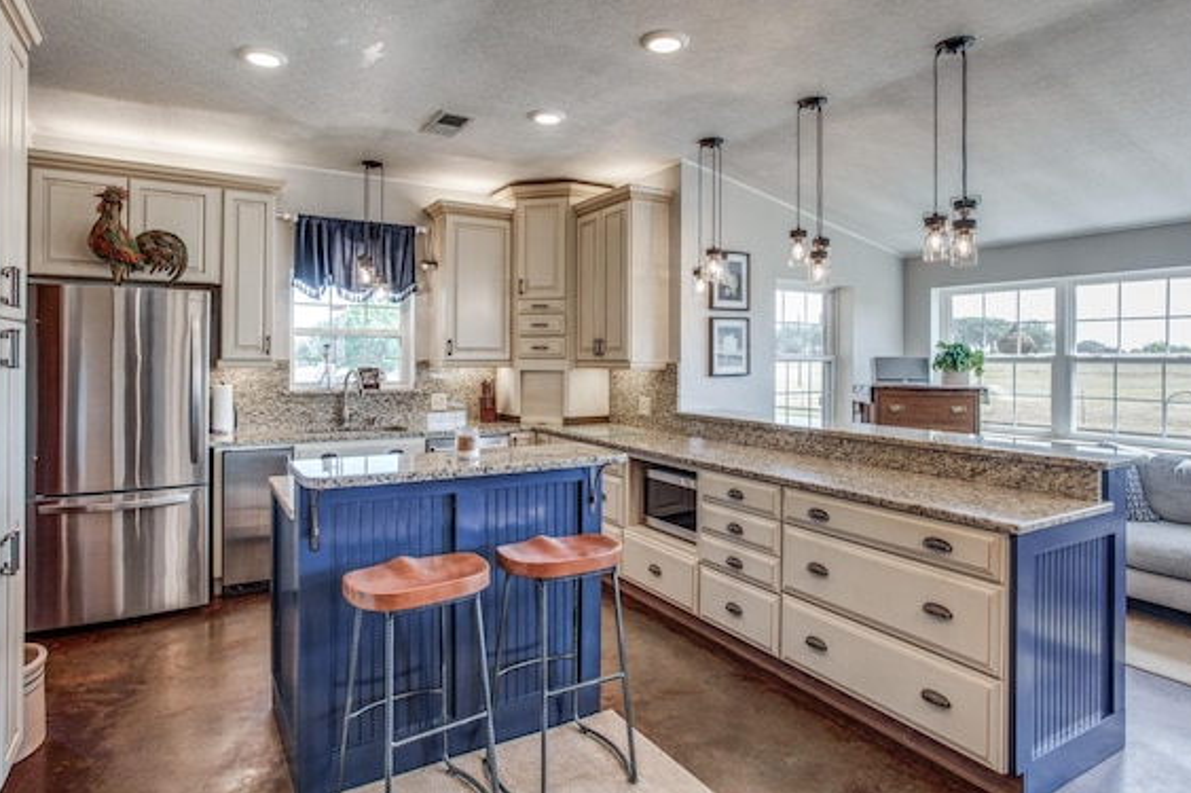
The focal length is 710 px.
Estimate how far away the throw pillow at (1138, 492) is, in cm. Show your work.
Edges: (1129, 466), (1152, 522)
Real size ≈ 34.0 cm
Apparent size = √((1152 - 1129)² + (522 - 466)²) = 61 px
Distance from the camera = focal length · real size / apparent size = 710 · 34.0 / 61 = 395.7 cm
